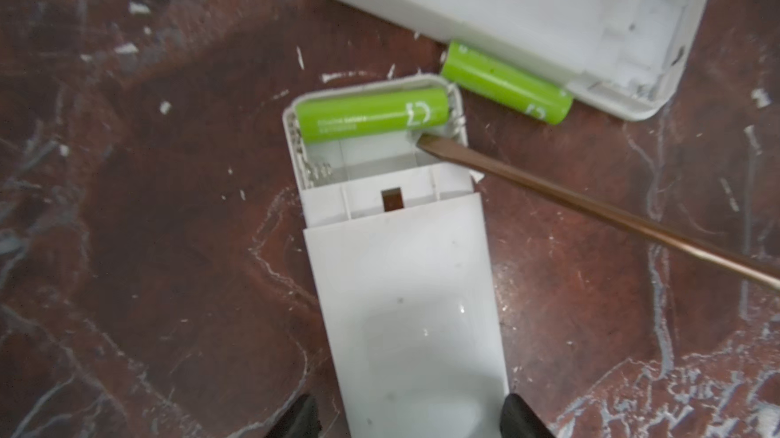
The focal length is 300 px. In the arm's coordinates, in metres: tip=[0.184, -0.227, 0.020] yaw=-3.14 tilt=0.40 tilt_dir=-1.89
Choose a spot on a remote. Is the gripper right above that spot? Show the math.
Remote: at (400, 323)
Where the gripper would land: (407, 415)
Gap right in the image ≈ -0.002 m
Gap up in the image ≈ 0.029 m
Image right, in the arm's axes = (cos(yaw), sin(yaw)) = (cos(-3.14), sin(-3.14)) = (-1.000, -0.002)
Image up, in the arm's axes = (-sin(yaw), cos(yaw)) = (0.002, -1.000)
Move = gap right × image right + gap up × image up = -0.002 × (-1.000, -0.002) + 0.029 × (0.002, -1.000) = (0.002, -0.029) m
Goal = tip + move = (0.184, -0.227) + (0.002, -0.029) = (0.186, -0.256) m
Distance to move = √(0.002² + (-0.029)²) = 0.029 m
Lined up (within 0.02 m)? 0.029 ≥ 0.02, so no
